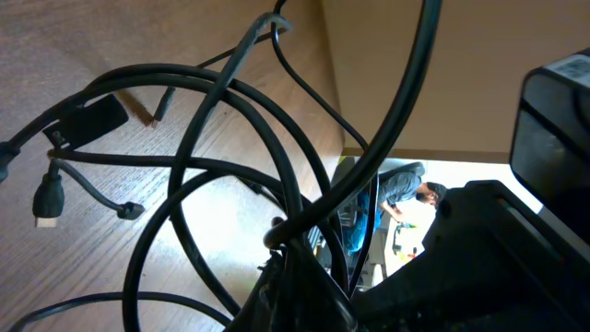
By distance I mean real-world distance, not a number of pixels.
Query: How far would I have to move to get from pixel column 125, row 139 to pixel column 210, row 201 in a straight line? Tell me briefly.
Result: Around 134 mm, point to point.
Query: Estimate depth: pixel column 418, row 195. Tell me briefly.
Result: I'd estimate 2523 mm.
Query: What distance separates pixel column 143, row 201 from pixel column 496, row 72? Tell me briefly.
Result: approx 751 mm
Query: From the camera's point of view, is pixel column 373, row 102 or pixel column 125, row 139 farther away? Tell me briefly.
Result: Pixel column 373, row 102, it's more distant.
Query: How far is pixel column 404, row 293 from where the picture was taken? Tell me briefly.
Result: Roughly 95 mm.
Query: What's farther from the viewpoint: pixel column 210, row 201 or pixel column 143, row 201? Tell me briefly.
Result: Pixel column 210, row 201 is the farther one.
